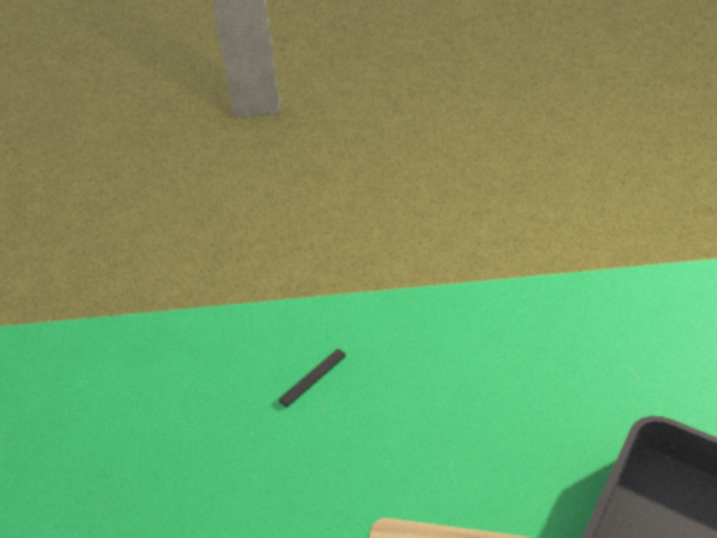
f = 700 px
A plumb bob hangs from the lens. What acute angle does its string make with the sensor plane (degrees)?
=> 40 deg.
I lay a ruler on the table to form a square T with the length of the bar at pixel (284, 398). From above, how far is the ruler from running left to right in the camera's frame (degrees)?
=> 44 deg.
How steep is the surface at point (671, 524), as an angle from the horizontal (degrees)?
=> 0 deg.
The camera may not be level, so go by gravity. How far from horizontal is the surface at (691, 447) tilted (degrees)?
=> 90 deg.
